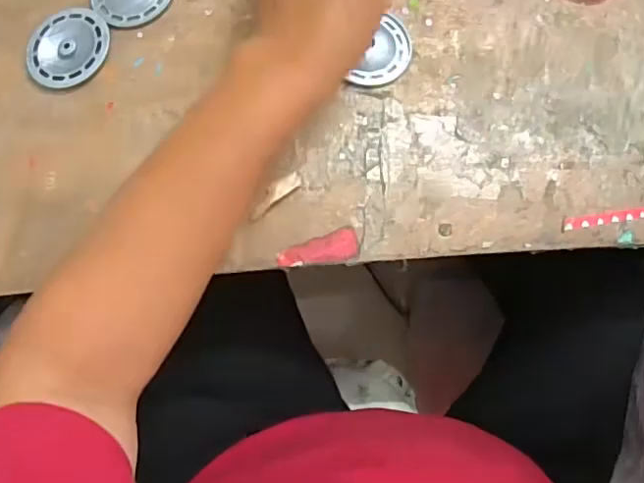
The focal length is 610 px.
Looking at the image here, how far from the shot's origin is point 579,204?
381 millimetres

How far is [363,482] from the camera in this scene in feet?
1.087

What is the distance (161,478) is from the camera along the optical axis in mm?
445

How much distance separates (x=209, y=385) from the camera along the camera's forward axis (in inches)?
19.29

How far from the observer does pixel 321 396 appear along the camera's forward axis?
521 millimetres

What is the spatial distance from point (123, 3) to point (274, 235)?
0.190 meters

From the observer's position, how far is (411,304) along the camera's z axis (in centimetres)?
108.5

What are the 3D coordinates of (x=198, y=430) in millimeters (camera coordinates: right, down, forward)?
(-102, 154, 473)

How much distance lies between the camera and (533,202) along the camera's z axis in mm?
377

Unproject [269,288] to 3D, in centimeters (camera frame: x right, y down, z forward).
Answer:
(-4.7, 4.2, 53.6)

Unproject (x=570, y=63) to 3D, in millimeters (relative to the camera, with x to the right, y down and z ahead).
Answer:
(177, -132, 396)

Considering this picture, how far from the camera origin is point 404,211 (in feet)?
1.206

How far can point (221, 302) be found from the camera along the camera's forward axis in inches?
20.42
